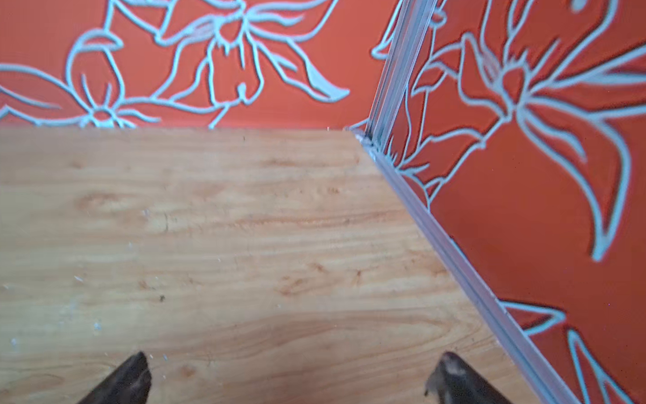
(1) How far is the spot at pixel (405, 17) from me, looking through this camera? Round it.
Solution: Around 48 centimeters.
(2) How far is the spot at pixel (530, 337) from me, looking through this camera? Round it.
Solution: Around 35 centimeters.
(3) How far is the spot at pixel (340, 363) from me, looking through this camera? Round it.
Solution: Around 24 centimeters.
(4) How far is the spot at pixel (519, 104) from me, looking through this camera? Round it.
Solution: Around 35 centimeters.
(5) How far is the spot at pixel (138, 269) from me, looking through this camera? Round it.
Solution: Around 25 centimeters.
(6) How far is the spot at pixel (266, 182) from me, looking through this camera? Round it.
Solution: Around 38 centimeters.
